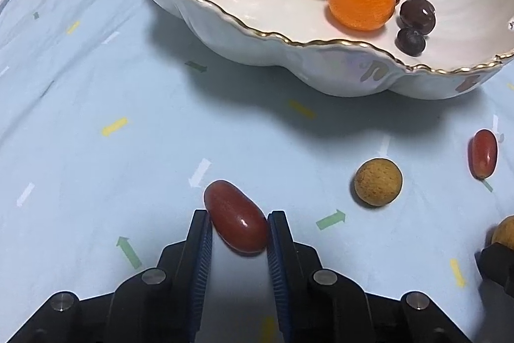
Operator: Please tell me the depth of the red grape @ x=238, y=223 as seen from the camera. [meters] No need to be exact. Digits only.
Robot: 0.12
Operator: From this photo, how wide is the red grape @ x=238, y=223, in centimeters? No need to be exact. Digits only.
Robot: 2
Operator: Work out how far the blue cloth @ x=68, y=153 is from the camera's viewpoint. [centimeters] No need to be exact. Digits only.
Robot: 15
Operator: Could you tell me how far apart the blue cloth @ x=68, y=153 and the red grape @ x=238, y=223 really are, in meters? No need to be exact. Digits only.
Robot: 0.10
